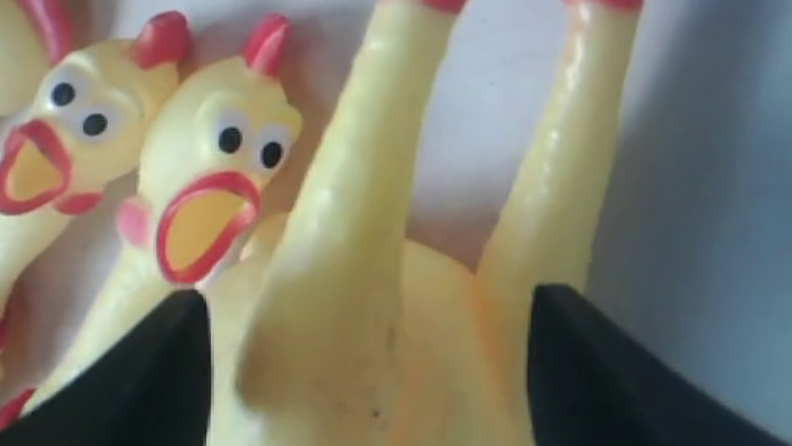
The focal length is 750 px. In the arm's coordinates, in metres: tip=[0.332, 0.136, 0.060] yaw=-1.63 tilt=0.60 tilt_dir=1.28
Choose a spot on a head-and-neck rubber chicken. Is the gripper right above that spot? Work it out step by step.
Head-and-neck rubber chicken: at (79, 135)
Going straight down, the gripper lands at: (374, 334)
Error right in the picture: about -0.114 m
Error up in the picture: about 0.012 m
Picture right, in the arm's axes = (cos(yaw), sin(yaw)) = (cos(-1.63), sin(-1.63)) = (-0.059, -0.998)
Picture up, in the arm's axes = (-sin(yaw), cos(yaw)) = (0.998, -0.059)
Move = error right * picture right + error up * picture up = -0.114 * (-0.059, -0.998) + 0.012 * (0.998, -0.059) = (0.019, 0.113) m
Target = tip + move = (0.332, 0.136) + (0.019, 0.113) = (0.351, 0.249) m
Length of the move = sqrt(0.019^2 + 0.113^2) = 0.115 m
Lined up (within 0.02 m)? 0.115 >= 0.02, so no
